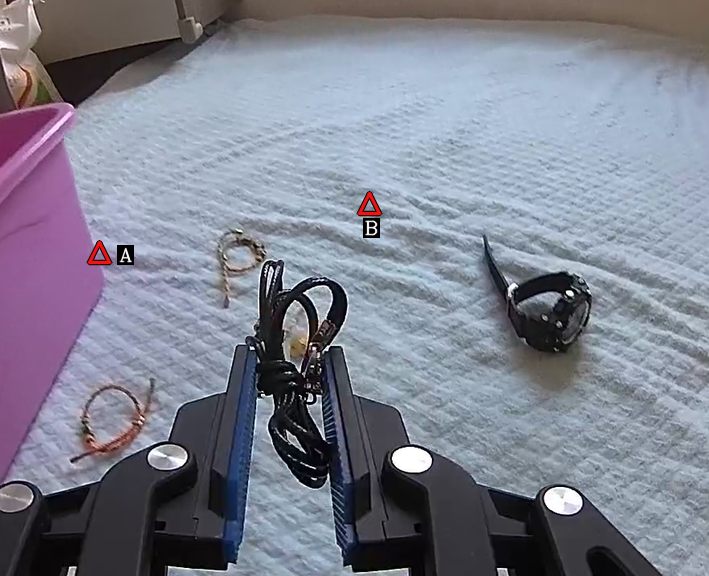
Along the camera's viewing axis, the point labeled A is 48.6 cm out.
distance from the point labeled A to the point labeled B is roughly 30.1 cm
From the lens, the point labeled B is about 52.8 cm away.
